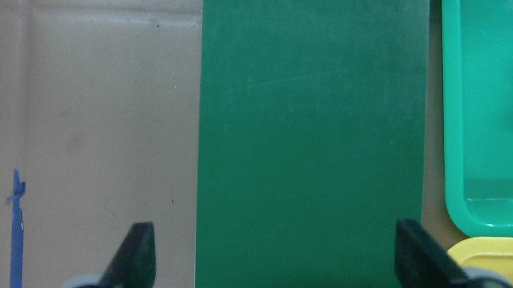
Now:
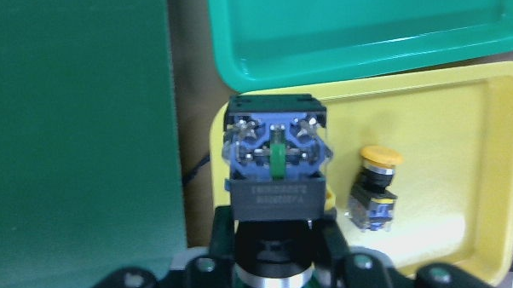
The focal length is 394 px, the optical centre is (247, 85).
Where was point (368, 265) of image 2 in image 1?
on the gripper
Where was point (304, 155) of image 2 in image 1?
out of view
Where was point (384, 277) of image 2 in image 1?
on the gripper
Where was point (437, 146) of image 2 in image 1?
out of view
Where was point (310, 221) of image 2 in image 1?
on the gripper
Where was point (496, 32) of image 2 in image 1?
out of view
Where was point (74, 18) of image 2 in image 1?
[372, 144]
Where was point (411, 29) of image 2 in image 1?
out of view
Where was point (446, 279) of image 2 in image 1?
on the gripper
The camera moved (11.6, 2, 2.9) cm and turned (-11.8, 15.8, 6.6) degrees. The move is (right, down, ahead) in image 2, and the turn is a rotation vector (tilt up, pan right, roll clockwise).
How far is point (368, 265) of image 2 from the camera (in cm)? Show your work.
Match in image 1: it moves with the camera, so can't triangulate
Depth by eye ~ 11.1 cm
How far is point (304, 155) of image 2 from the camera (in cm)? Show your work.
Match in image 1: out of view, so can't triangulate
Depth by eye ~ 13.9 cm
